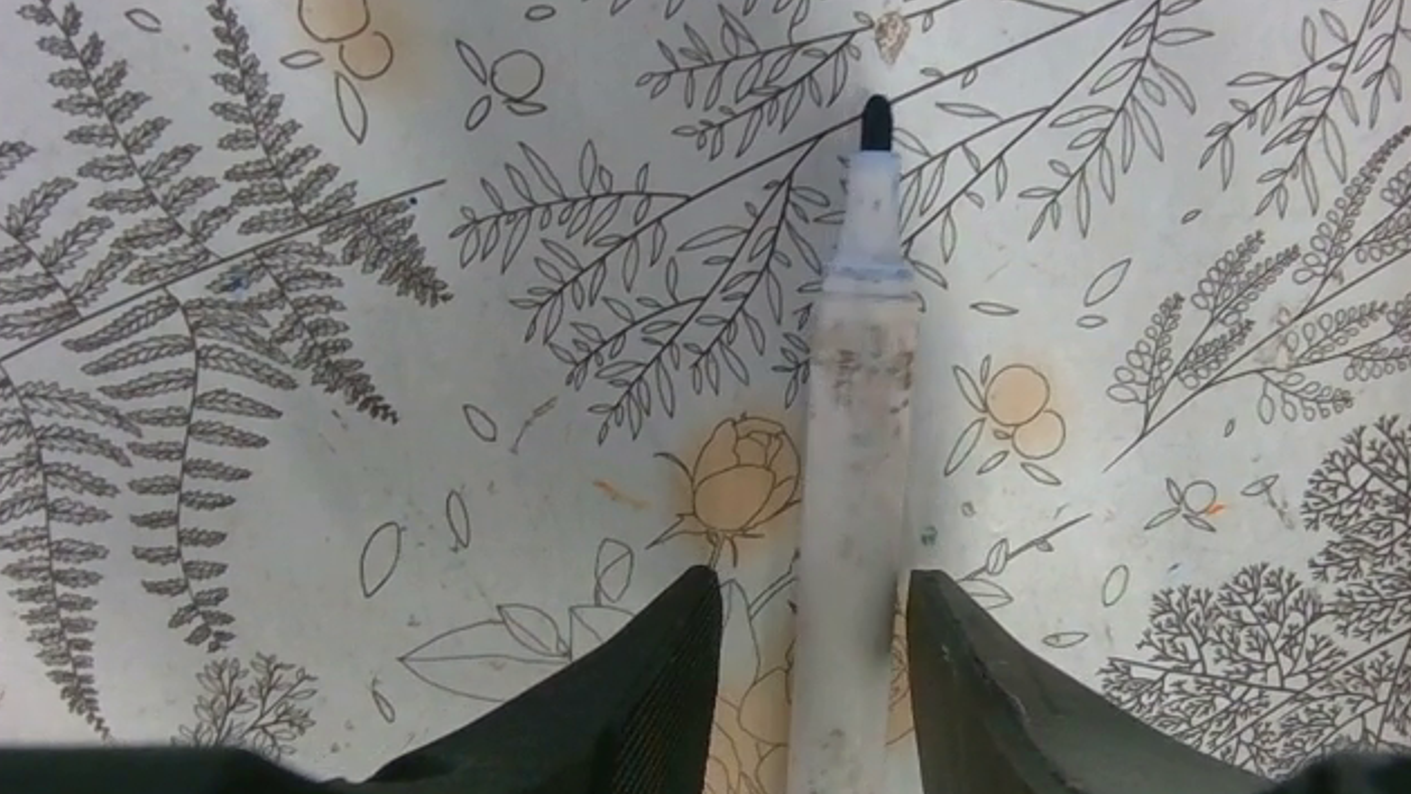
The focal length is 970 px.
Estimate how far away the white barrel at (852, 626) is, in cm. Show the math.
True size ≈ 1.4 cm
Edge pixels: (798, 623), (892, 629)
Size in the image = sqrt((892 - 798)^2 + (629 - 623)^2) = 94 px
Distance from the camera = focal length * true size / size in the image = 970 * 1.4 / 94 = 14.4 cm
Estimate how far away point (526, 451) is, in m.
0.14
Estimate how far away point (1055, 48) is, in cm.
13.9
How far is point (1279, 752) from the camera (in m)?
0.17
